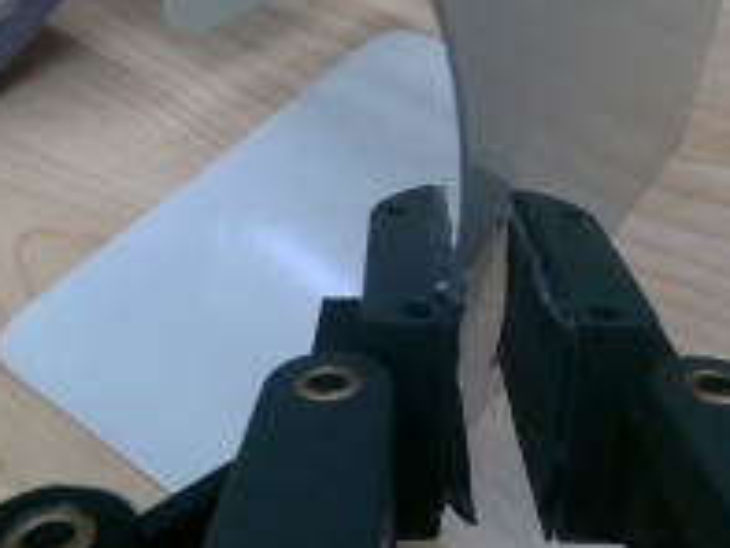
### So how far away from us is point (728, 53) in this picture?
0.216 meters

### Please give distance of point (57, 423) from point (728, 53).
0.191 meters

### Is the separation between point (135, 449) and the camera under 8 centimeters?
No

